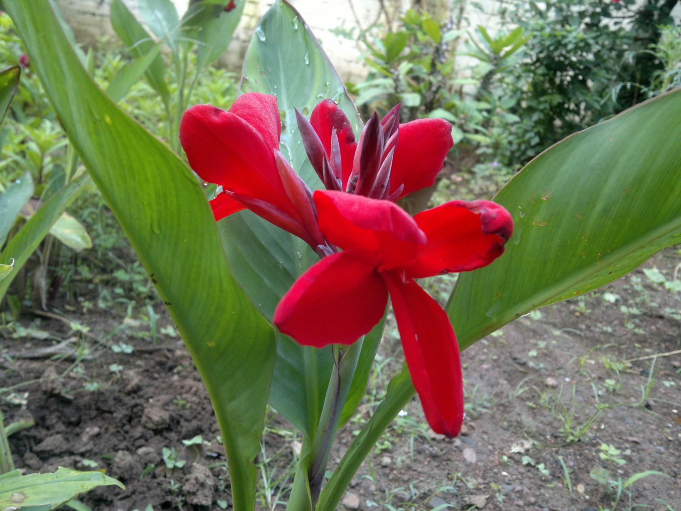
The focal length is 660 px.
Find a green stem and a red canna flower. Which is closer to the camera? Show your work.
Green stem: at (332, 414), depth ≈ 28.4 cm
Red canna flower: at (394, 272), depth ≈ 22.9 cm
Depths: 22.9 < 28.4
Closer: red canna flower
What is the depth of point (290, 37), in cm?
36.6
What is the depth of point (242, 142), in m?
0.241
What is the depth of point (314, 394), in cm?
33.1
